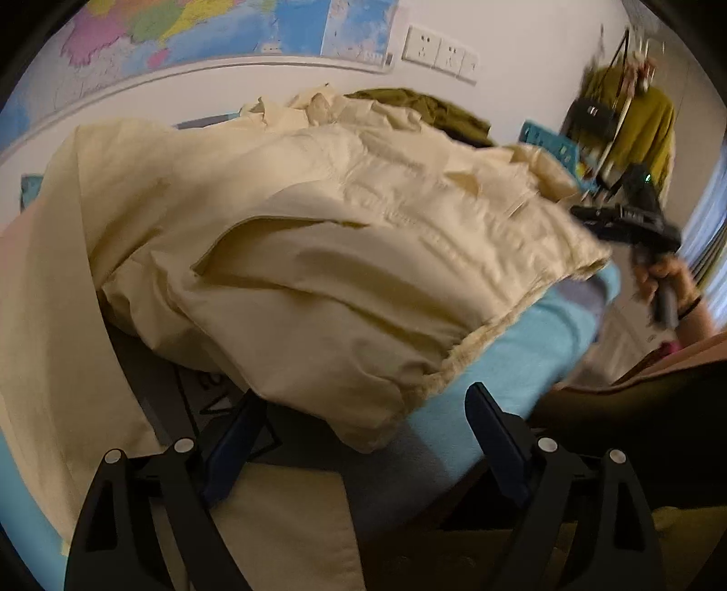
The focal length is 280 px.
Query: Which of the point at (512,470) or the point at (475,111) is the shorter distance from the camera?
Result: The point at (512,470).
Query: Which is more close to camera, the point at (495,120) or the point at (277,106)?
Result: The point at (277,106).
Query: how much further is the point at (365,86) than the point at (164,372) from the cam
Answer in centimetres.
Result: Just about 28.5 cm.
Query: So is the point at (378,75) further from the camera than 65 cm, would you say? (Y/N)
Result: N
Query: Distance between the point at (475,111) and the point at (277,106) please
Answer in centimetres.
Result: My estimate is 53.3 cm.
